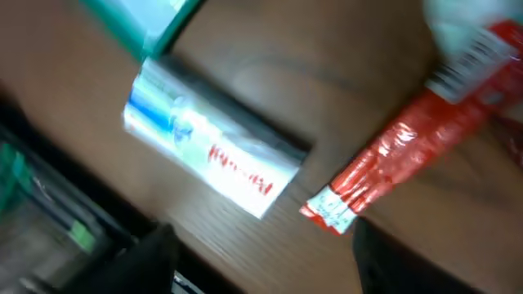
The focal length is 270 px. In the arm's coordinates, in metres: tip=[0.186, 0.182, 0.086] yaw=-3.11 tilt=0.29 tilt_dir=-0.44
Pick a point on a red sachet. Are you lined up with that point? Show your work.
Red sachet: at (392, 159)
Going straight down, the gripper lands at: (292, 165)
Gap right in the image ≈ 0.057 m
Gap up in the image ≈ 0.010 m
Image right, in the arm's axes = (cos(yaw), sin(yaw)) = (cos(-3.11), sin(-3.11)) = (-1.000, -0.032)
Image up, in the arm's axes = (-sin(yaw), cos(yaw)) = (0.032, -1.000)
Move = gap right * image right + gap up * image up = 0.057 * (-1.000, -0.032) + 0.010 * (0.032, -1.000) = (-0.057, -0.012) m
New position = tip + move = (0.186, 0.182) + (-0.057, -0.012) = (0.129, 0.170) m
Length of the move = sqrt((-0.057)^2 + (-0.012)^2) = 0.058 m
Lined up (within 0.02 m)? 0.058 >= 0.02, so no
